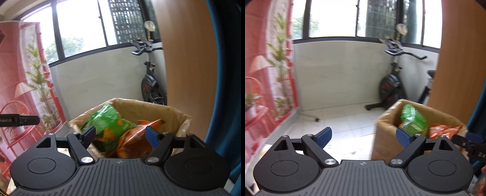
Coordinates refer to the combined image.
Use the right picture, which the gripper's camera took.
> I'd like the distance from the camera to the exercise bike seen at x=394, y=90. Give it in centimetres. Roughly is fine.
I'd estimate 134 cm.
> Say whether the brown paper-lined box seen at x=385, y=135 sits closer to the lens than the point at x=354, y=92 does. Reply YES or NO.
YES
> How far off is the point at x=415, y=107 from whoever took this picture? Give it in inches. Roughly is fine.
Close to 16 in.
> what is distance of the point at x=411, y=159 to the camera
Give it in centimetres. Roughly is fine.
Around 6 cm.
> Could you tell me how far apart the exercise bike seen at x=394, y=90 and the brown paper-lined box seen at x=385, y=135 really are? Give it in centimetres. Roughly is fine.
111 cm
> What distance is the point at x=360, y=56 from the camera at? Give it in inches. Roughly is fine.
I'd estimate 58 in.
